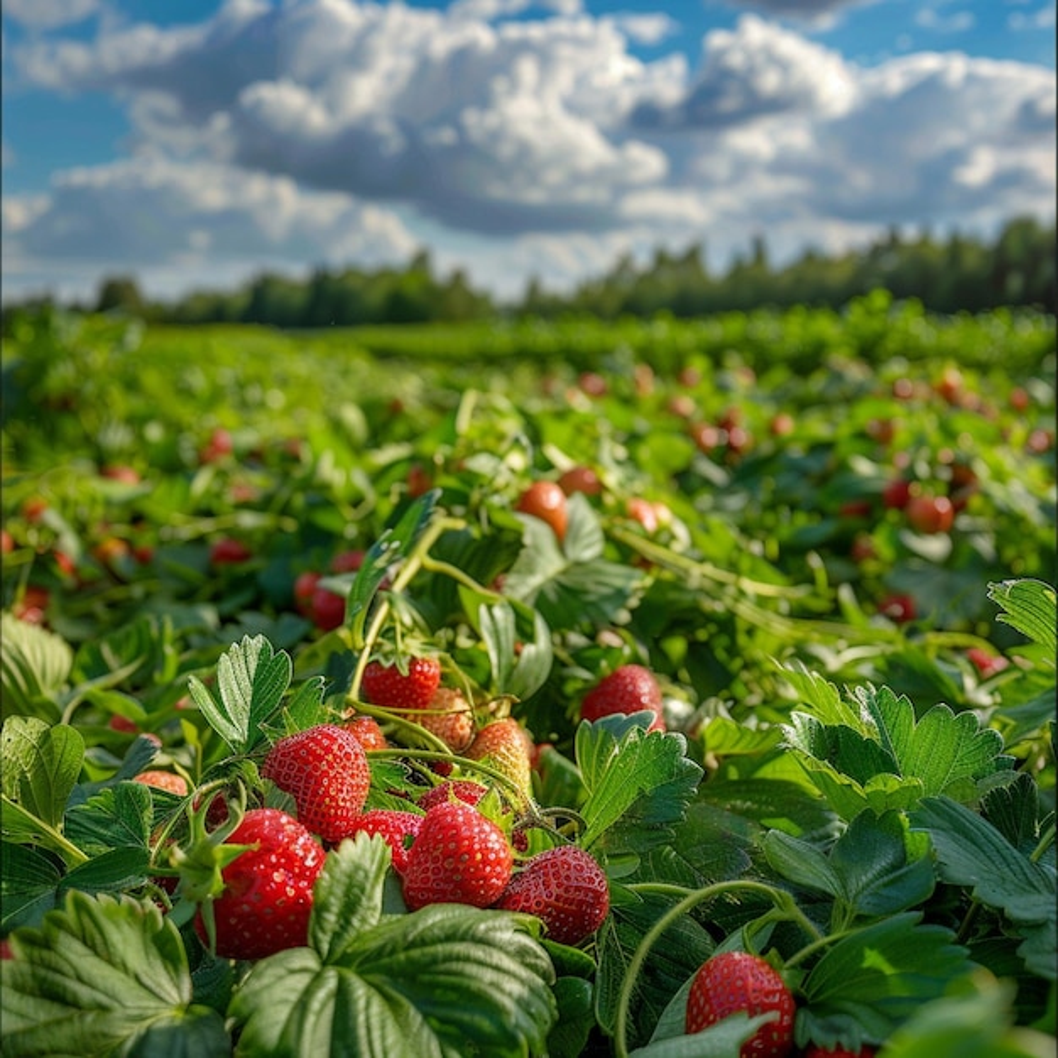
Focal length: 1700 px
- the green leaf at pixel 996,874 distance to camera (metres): 0.433
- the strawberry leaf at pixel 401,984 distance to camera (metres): 0.402
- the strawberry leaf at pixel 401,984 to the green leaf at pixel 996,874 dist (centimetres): 15.3
